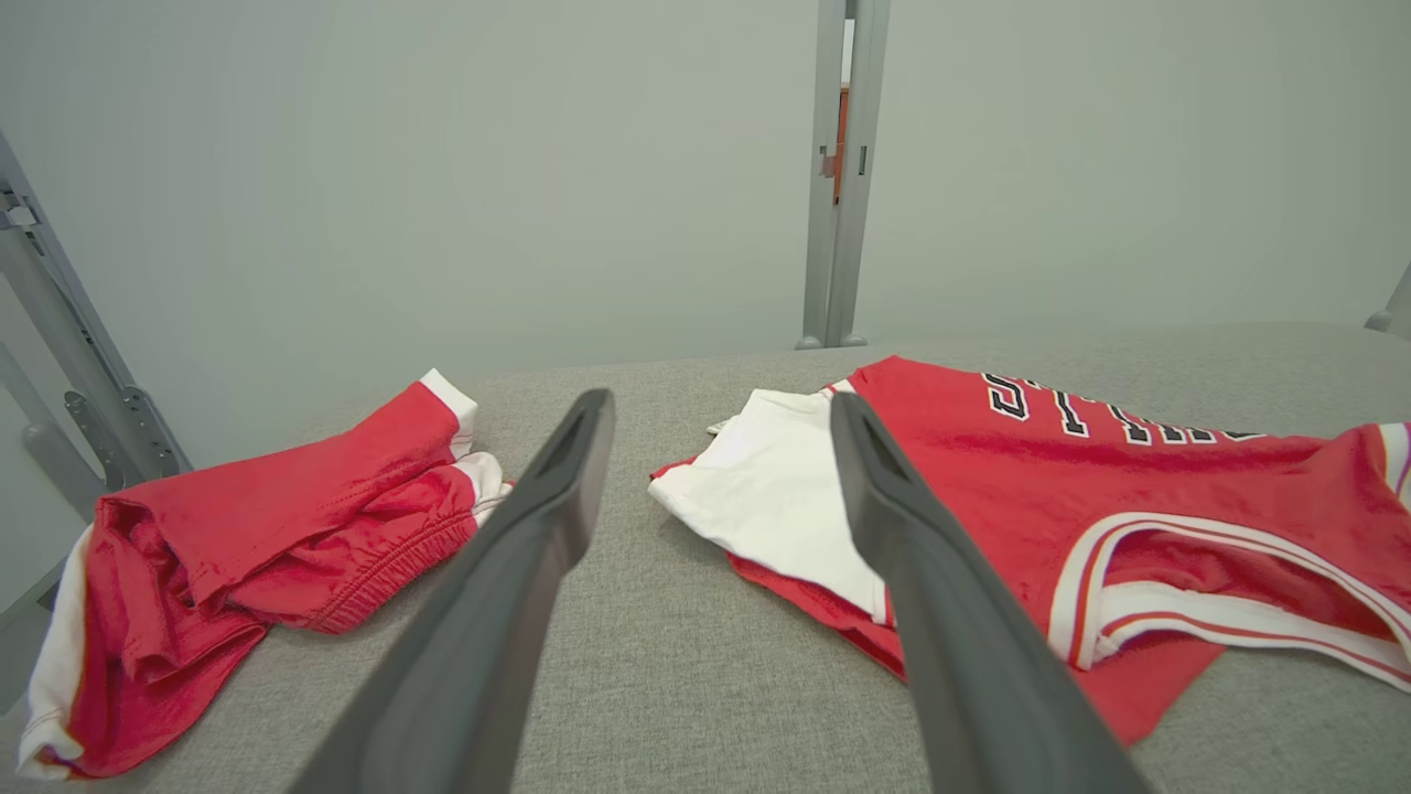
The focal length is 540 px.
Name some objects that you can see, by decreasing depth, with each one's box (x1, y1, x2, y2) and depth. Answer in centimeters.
- red sports jersey: [19, 369, 509, 779], 25.1 cm
- red sports jersey: [650, 357, 1411, 742], 23.4 cm

